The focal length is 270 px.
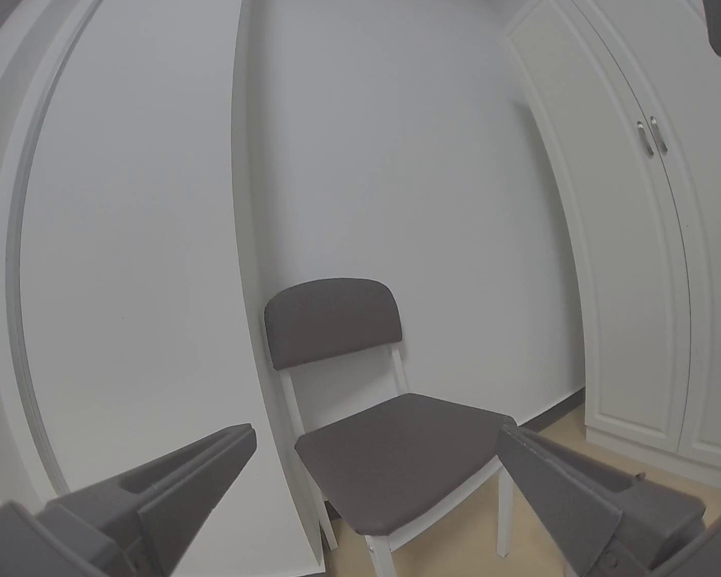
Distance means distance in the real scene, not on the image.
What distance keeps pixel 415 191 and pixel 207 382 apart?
0.837 m

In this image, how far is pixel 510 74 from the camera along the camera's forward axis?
1103 mm

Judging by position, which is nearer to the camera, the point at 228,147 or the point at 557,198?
the point at 228,147

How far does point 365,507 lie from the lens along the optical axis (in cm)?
30.8

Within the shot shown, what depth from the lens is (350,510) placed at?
309 mm

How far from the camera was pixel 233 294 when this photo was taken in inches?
18.70

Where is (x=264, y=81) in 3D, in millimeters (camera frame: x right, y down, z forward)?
(-355, -755, 794)

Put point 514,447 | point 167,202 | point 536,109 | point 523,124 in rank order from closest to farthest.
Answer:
1. point 514,447
2. point 167,202
3. point 536,109
4. point 523,124

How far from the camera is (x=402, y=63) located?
0.936 m

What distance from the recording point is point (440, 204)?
0.910m

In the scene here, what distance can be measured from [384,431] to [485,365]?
55.8 cm

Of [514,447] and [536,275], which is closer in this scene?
[514,447]

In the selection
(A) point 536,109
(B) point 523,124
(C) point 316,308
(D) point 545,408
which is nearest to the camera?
(C) point 316,308

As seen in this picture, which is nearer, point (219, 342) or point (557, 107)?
point (219, 342)

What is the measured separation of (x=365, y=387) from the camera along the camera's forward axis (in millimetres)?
790

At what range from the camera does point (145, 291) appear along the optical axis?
43.5 cm

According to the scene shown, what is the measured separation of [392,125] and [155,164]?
2.580 ft

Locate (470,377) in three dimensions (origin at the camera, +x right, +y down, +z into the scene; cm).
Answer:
(40.0, 32.5, 88.8)

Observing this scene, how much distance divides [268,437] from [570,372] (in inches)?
52.82

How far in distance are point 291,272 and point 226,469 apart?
0.733m

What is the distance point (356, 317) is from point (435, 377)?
37.7 centimetres

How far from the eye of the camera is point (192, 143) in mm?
473

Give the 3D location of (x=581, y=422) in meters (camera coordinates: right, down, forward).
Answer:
(1.015, 0.614, 0.892)
